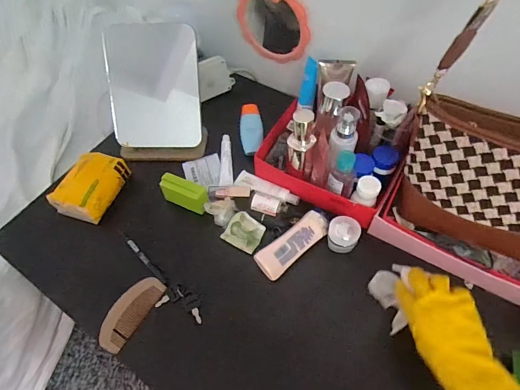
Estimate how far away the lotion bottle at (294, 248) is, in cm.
56.3
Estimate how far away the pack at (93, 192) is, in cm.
64.3
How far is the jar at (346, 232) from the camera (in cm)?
55.9
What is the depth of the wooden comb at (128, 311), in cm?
53.5
